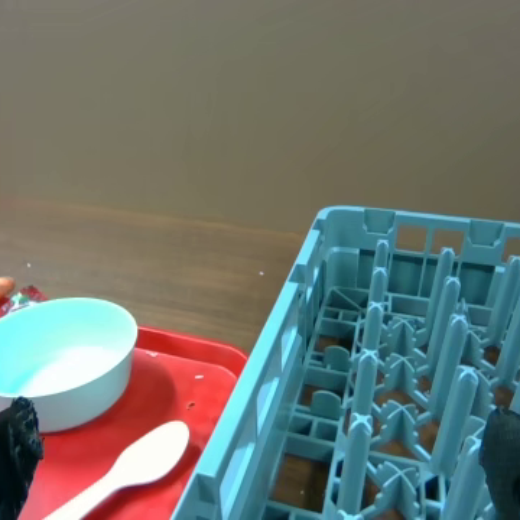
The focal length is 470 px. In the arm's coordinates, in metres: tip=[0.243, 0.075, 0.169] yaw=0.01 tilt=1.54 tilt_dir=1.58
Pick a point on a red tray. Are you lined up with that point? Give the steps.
Red tray: at (188, 367)
Going straight down, the gripper lands: below the picture
Offset right in the picture: about -0.058 m
Offset up in the picture: about 0.235 m
Picture right, in the arm's axes = (cos(yaw), sin(yaw)) = (cos(0.01), sin(0.01)) = (1.000, 0.010)
Picture up, in the arm's axes = (-sin(yaw), cos(yaw)) = (-0.010, 1.000)
Move = offset right * picture right + offset up * picture up = -0.058 * (1.000, 0.010) + 0.235 * (-0.010, 1.000) = (-0.060, 0.234) m
Target = tip + move = (0.243, 0.075) + (-0.060, 0.234) = (0.183, 0.309) m
Distance to move = sqrt((-0.060)^2 + 0.234^2) = 0.242 m
Lined up (within 0.02 m)? 0.242 >= 0.02, so no
